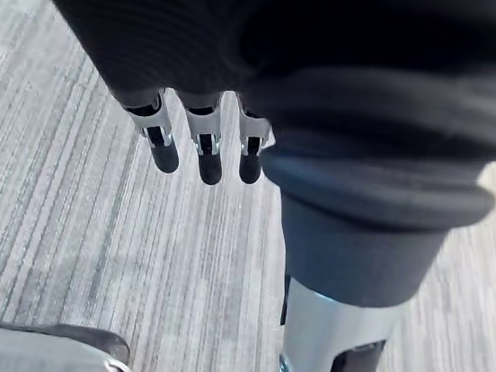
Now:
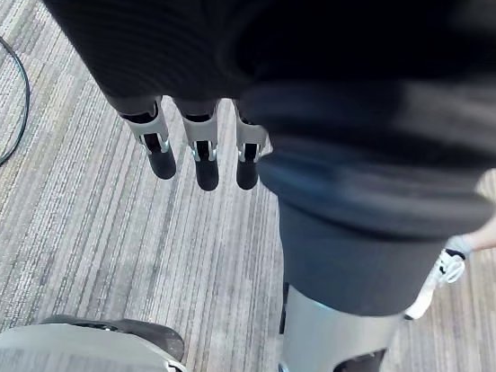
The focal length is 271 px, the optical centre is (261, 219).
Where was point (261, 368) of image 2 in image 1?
[214, 371]
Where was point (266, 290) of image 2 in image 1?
[222, 290]
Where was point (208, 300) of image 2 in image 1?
[158, 301]
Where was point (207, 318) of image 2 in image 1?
[156, 320]
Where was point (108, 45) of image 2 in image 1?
on the gripper
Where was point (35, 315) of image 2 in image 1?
out of view
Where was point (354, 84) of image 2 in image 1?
on the gripper
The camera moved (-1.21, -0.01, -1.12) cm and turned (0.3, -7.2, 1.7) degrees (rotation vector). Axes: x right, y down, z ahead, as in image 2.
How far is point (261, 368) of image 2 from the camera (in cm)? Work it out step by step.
In image 1: (214, 371)
Lens distortion: small
With the camera's turn undone = (214, 371) rotated by (-0.3, 7.2, -1.7) degrees = (253, 372)
Disparity in x = 253 − 261 = -8 px, too small to triangulate
Depth ≈ 43.8 cm
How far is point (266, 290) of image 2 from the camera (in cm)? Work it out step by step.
In image 1: (222, 290)
Lens distortion: small
With the camera's turn undone = (222, 290) rotated by (-0.3, 7.2, -1.7) degrees = (258, 291)
Disparity in x = 258 − 266 = -8 px, too small to triangulate
Depth ≈ 47.3 cm
